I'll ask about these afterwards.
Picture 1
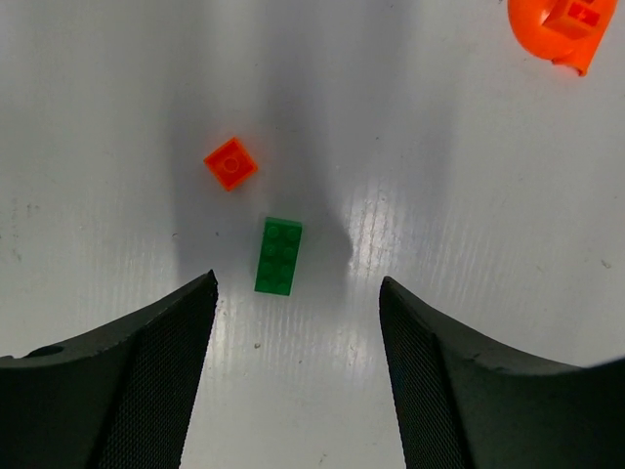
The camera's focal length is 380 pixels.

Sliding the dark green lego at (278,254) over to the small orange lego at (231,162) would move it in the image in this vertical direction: up.
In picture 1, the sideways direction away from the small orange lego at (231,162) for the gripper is right.
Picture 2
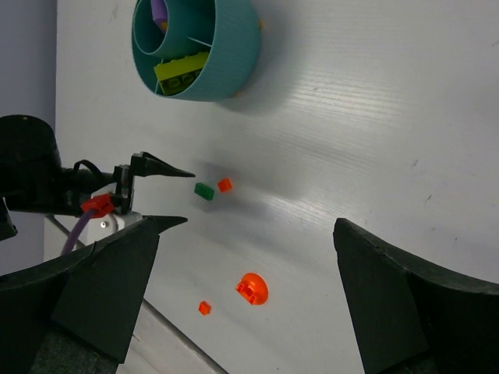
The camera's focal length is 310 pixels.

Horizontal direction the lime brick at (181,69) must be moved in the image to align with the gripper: right.
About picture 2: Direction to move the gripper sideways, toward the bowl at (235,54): left.
